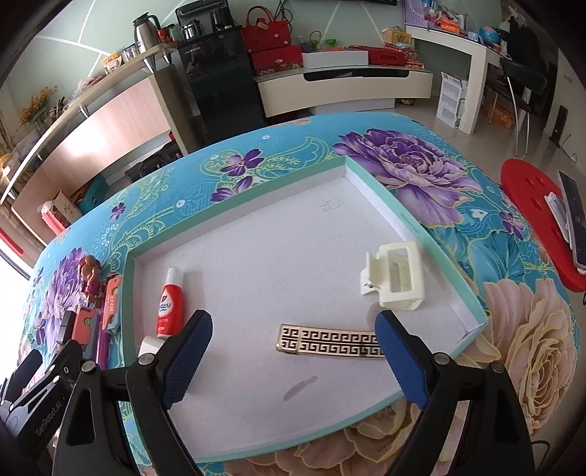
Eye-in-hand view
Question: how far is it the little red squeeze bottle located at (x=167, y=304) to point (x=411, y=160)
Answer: 0.345 m

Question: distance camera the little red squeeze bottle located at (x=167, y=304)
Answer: 0.181 m

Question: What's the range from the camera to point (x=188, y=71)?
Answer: 0.746 m

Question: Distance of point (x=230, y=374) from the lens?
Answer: 0.158 m

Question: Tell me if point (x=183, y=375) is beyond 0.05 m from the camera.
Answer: Yes

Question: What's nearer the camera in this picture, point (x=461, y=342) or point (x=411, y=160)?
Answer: Point (x=461, y=342)

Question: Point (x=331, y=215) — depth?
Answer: 0.232 m

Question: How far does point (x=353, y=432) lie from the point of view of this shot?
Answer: 0.119 m

